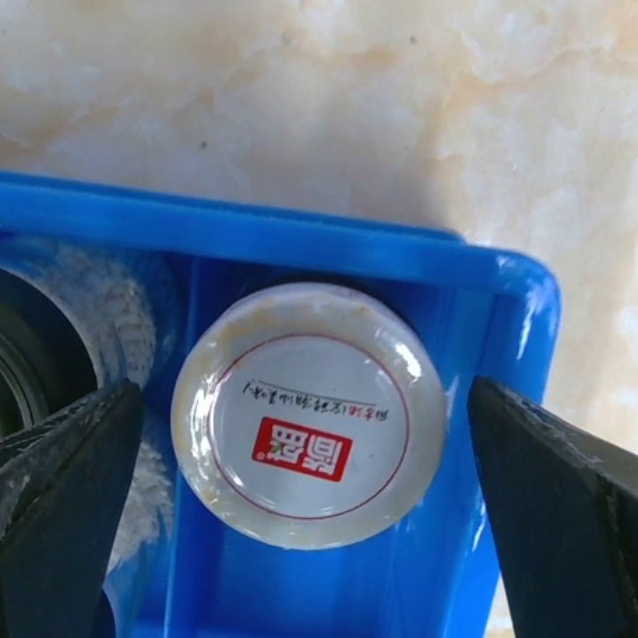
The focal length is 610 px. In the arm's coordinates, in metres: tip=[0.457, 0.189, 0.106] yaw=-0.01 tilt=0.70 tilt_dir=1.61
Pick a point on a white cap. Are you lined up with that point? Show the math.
White cap: pixel (310, 411)
Going straight down, the gripper lands at: (305, 389)
Gap right in the image ≈ 0.002 m
Gap up in the image ≈ 0.001 m
Image right, in the arm's axes = (cos(yaw), sin(yaw)) = (cos(-0.01), sin(-0.01)) = (1.000, -0.010)
Image up, in the arm's axes = (-sin(yaw), cos(yaw)) = (0.010, 1.000)
Move = gap right × image right + gap up × image up = 0.002 × (1.000, -0.010) + 0.001 × (0.010, 1.000) = (0.002, 0.001) m
New position = tip + move = (0.457, 0.189) + (0.002, 0.001) = (0.459, 0.190) m
Distance to move = √(0.002² + 0.001²) = 0.002 m
Lined up (within 0.02 m)? 0.002 < 0.02, so yes
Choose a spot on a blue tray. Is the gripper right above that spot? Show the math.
Blue tray: pixel (433, 574)
Going straight down, the gripper lands at: (305, 389)
Gap right in the image ≈ 0.037 m
Gap up in the image ≈ -0.060 m
Image right, in the arm's axes = (cos(yaw), sin(yaw)) = (cos(-0.01), sin(-0.01)) = (1.000, -0.010)
Image up, in the arm's axes = (-sin(yaw), cos(yaw)) = (0.010, 1.000)
Move = gap right × image right + gap up × image up = 0.037 × (1.000, -0.010) + (-0.060) × (0.010, 1.000) = (0.036, -0.060) m
New position = tip + move = (0.457, 0.189) + (0.036, -0.060) = (0.493, 0.129) m
Distance to move = √(0.036² + (-0.060)²) = 0.070 m
Lined up (within 0.02 m)? 0.070 ≥ 0.02, so no
